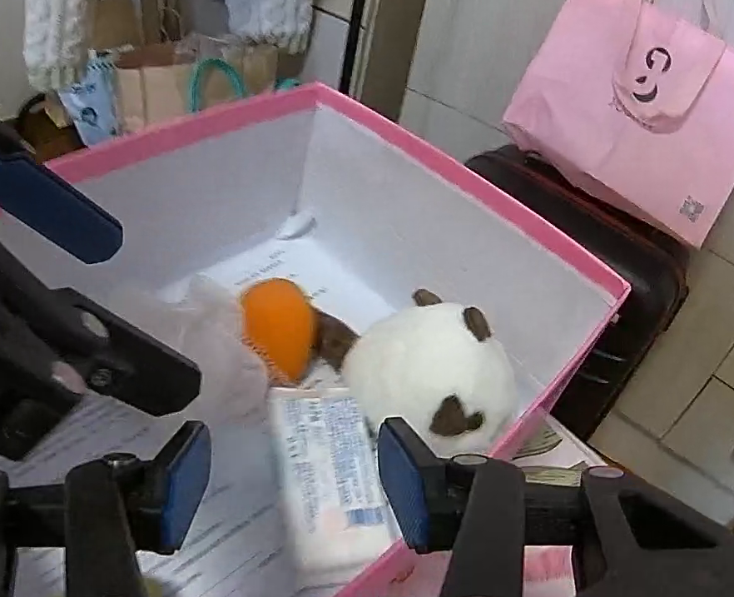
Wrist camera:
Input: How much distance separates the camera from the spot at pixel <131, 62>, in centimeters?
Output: 112.7 cm
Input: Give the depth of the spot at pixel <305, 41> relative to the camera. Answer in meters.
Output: 1.230 m
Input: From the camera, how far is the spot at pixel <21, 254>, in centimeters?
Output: 24.4 cm
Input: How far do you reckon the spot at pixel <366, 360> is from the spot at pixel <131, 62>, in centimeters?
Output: 108.6 cm
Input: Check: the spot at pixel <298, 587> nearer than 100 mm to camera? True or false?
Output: False
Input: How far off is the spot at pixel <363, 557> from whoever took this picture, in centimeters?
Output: 23.8 cm
